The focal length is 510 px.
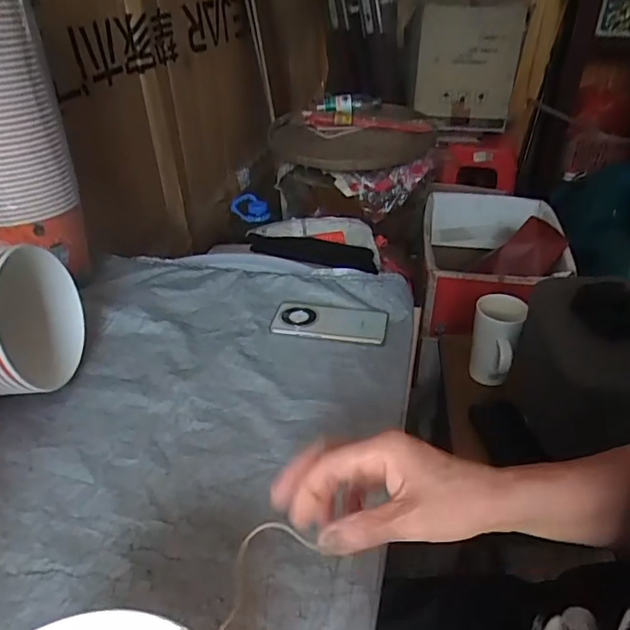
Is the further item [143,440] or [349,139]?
[349,139]

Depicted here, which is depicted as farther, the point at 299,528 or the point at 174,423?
the point at 174,423

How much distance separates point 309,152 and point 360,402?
94.2 cm

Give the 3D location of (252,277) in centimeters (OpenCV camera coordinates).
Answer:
(-10.1, -6.1, 83.2)

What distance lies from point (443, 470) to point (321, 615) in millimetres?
176

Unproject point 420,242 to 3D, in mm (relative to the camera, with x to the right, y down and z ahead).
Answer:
(379, -260, 1820)

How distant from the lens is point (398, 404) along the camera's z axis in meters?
0.61

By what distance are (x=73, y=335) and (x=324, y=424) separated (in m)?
0.32

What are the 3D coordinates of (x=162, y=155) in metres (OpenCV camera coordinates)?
(-0.347, -0.363, 1.180)

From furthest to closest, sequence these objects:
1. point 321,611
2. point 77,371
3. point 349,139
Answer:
point 349,139 → point 77,371 → point 321,611

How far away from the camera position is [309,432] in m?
0.56

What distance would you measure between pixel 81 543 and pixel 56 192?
1.564 feet

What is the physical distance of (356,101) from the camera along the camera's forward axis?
1.80 meters

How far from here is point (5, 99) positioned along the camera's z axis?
0.65 metres

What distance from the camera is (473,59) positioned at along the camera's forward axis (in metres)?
2.52

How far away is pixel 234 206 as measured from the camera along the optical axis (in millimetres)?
1466

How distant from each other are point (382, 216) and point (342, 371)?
3.079 feet

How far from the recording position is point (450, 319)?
1.34 meters

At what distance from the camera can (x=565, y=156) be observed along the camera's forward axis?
2537mm

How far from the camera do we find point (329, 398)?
0.61 metres

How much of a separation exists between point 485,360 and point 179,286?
51.7 centimetres

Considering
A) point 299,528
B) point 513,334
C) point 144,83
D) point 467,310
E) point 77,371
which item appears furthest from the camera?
point 467,310

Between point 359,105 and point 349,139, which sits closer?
point 349,139
